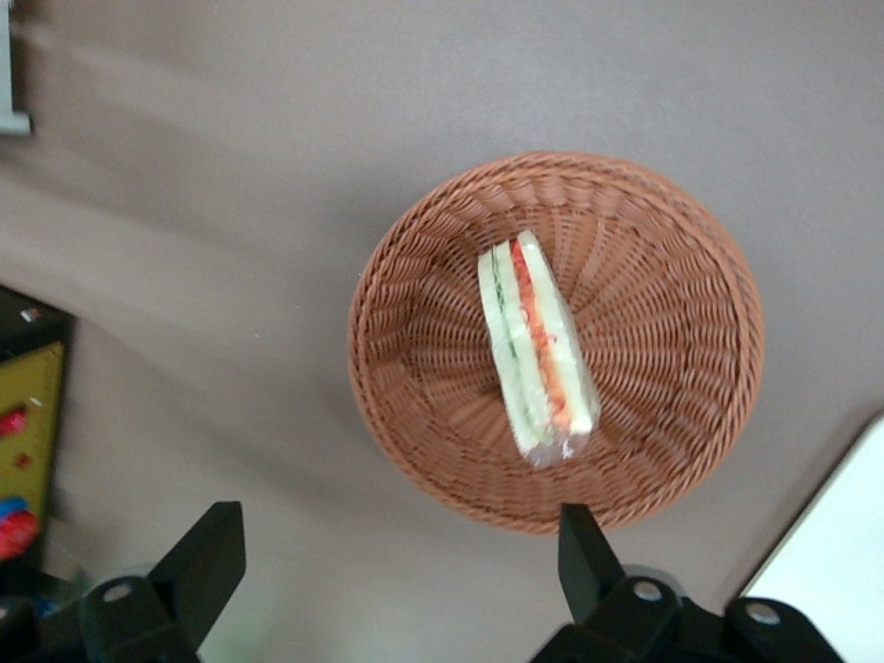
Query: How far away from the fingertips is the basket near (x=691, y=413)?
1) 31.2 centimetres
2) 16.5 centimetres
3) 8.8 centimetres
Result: 1)
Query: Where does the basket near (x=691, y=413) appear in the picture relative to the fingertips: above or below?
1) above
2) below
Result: 1)
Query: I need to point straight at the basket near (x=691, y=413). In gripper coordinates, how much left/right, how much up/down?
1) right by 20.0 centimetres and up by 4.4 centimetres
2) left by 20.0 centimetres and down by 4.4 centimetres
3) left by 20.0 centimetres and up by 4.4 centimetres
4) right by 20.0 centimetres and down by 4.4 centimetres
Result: 4)
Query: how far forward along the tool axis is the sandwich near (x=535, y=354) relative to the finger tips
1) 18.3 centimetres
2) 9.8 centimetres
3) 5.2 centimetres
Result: 1)
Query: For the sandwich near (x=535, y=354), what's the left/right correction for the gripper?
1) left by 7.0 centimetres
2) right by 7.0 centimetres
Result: 2)
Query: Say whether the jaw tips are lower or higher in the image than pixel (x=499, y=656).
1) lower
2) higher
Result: 2)
